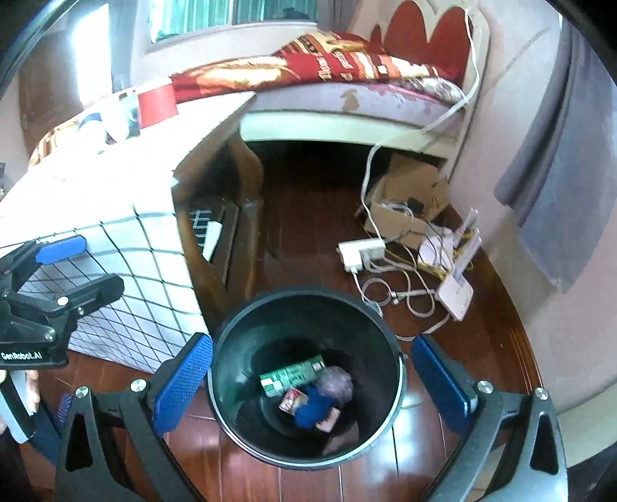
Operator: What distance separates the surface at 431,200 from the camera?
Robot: The surface at 431,200 sits about 759 millimeters away.
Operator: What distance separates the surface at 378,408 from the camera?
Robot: The surface at 378,408 sits about 272 millimeters away.
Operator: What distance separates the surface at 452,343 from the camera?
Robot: The surface at 452,343 sits about 528 millimeters away.
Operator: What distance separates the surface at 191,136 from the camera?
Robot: The surface at 191,136 sits about 210 millimeters away.
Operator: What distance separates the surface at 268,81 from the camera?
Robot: The surface at 268,81 sits about 496 millimeters away.
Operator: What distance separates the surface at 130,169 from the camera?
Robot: The surface at 130,169 sits about 165 millimeters away.
